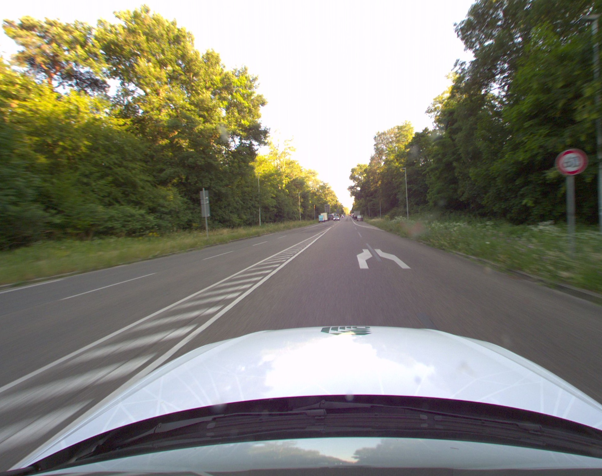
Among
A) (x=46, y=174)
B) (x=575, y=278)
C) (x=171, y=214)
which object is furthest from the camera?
(x=171, y=214)

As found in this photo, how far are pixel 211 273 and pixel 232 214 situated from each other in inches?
1234

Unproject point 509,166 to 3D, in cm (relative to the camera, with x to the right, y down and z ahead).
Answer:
(1070, -359, 1382)

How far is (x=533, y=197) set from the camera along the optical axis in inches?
536

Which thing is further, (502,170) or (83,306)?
(502,170)

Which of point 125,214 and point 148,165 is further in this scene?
point 148,165

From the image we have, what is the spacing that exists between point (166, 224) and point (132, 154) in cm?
719

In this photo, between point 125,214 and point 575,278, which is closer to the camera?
point 575,278

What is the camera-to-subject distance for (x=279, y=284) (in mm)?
7305

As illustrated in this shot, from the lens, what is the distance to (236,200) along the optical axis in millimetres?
39919

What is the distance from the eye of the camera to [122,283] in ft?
30.8

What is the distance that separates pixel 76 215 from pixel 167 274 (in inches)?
529

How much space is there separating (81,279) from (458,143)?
2438cm

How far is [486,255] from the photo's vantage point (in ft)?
30.7

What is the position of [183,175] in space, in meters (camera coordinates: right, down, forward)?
(-10.72, -5.83, 29.34)

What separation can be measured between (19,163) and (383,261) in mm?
16970

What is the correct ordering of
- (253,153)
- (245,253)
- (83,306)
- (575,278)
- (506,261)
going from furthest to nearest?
(253,153) > (245,253) > (506,261) > (83,306) > (575,278)

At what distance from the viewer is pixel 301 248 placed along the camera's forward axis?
49.7 ft

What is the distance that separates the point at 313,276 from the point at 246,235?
827 inches

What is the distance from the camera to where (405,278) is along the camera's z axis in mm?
7364

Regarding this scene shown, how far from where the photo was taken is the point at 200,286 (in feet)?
25.4

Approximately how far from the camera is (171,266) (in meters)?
12.5

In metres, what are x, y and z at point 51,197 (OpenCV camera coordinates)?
(-15.94, -2.72, 21.72)
